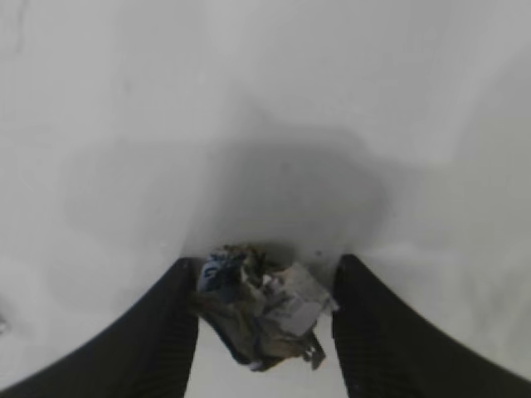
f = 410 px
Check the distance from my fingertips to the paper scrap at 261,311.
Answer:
I estimate 2.3 centimetres.
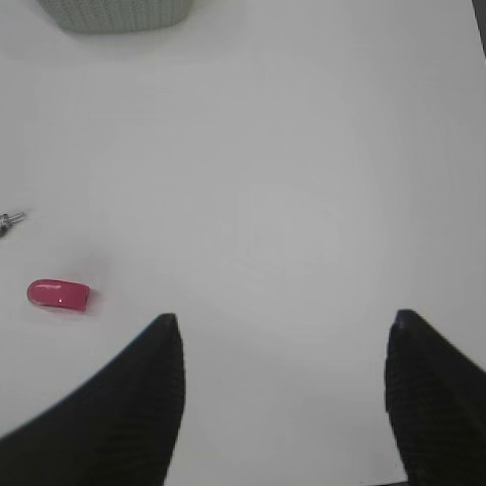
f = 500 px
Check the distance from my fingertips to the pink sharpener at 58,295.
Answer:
I estimate 28.2 centimetres.
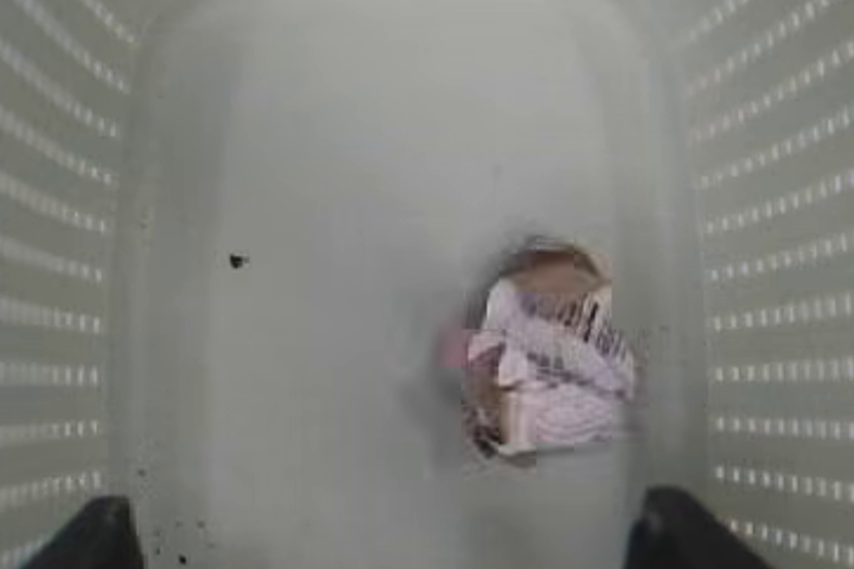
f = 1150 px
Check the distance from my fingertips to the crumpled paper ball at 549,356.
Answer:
I estimate 12.2 centimetres.
